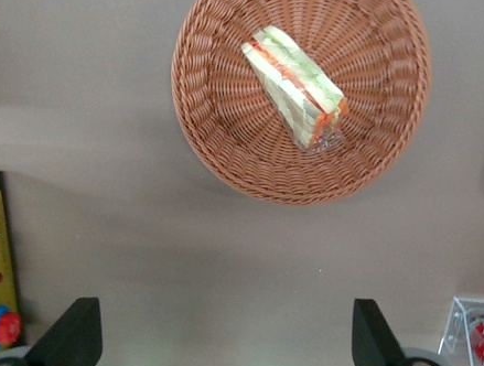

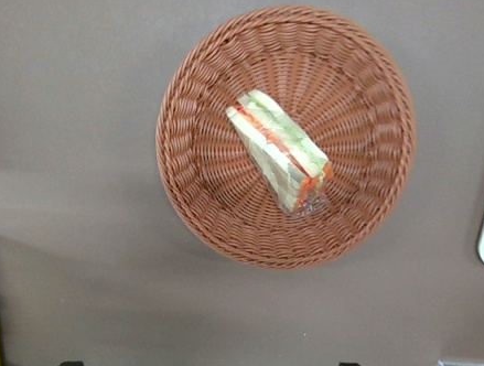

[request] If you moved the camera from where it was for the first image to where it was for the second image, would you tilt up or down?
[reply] Up
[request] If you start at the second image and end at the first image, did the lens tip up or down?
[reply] Down
